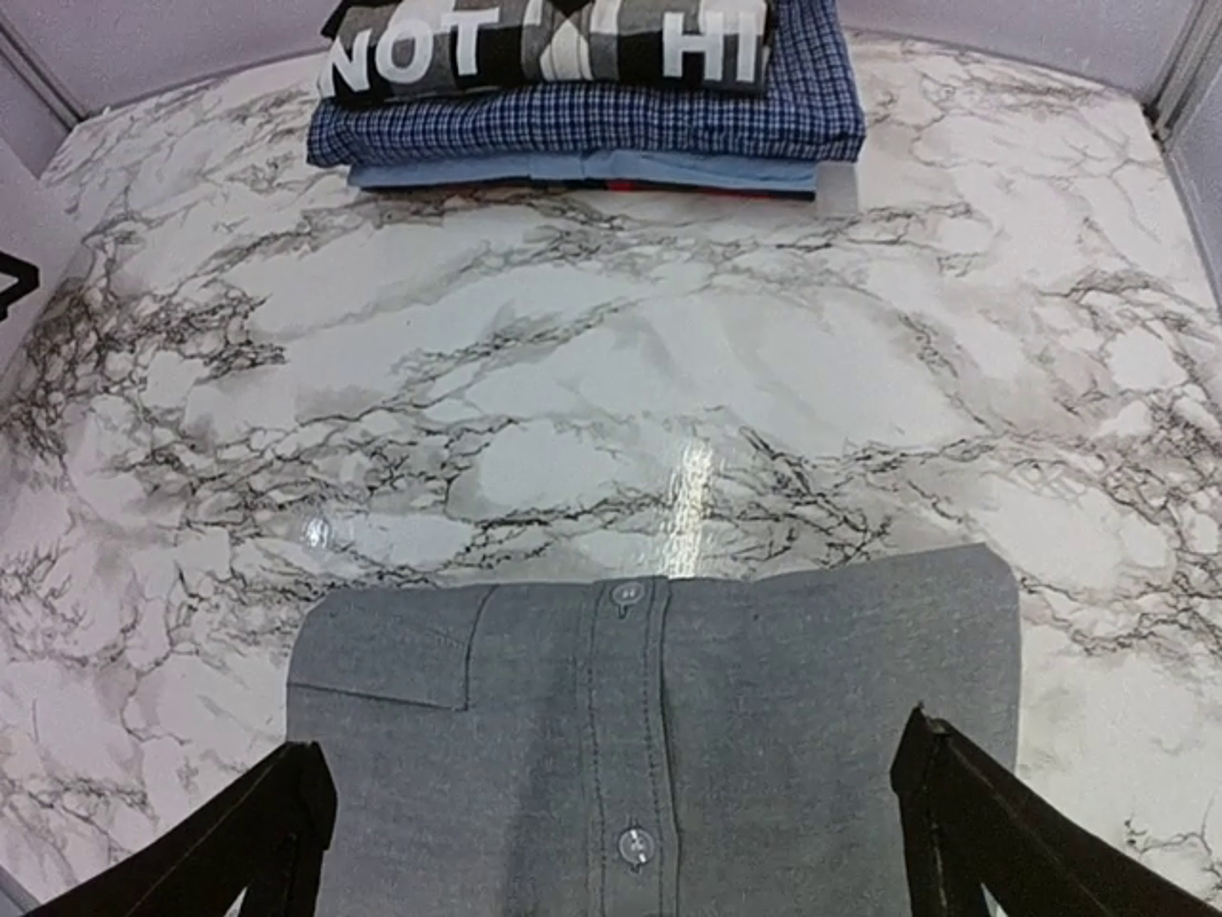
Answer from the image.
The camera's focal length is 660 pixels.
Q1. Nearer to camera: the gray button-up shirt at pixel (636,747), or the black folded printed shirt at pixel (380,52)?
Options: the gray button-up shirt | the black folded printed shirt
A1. the gray button-up shirt

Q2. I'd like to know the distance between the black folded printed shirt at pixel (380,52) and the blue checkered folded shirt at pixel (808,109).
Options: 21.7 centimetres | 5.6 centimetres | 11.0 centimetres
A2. 21.7 centimetres

